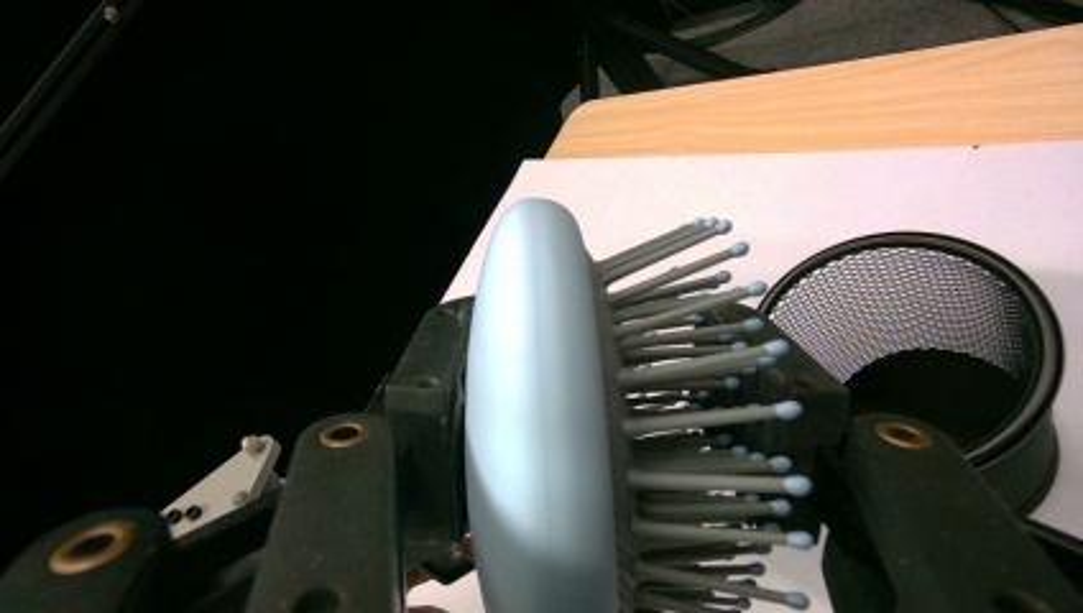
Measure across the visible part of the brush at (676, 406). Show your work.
True size ≈ 4.4 cm
Edge pixels: (466, 406), (800, 406)
Apparent size = 800 - 466 = 334 px
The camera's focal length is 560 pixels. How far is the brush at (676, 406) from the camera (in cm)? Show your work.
Depth = focal length × true size / apparent size = 560 × 4.4 / 334 = 7.4 cm
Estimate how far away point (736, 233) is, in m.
0.37
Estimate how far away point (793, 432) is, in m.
0.08
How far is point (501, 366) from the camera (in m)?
0.07
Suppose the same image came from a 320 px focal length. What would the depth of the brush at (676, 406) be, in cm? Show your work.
Depth = focal length × true size / apparent size = 320 × 4.4 / 334 = 4.2 cm
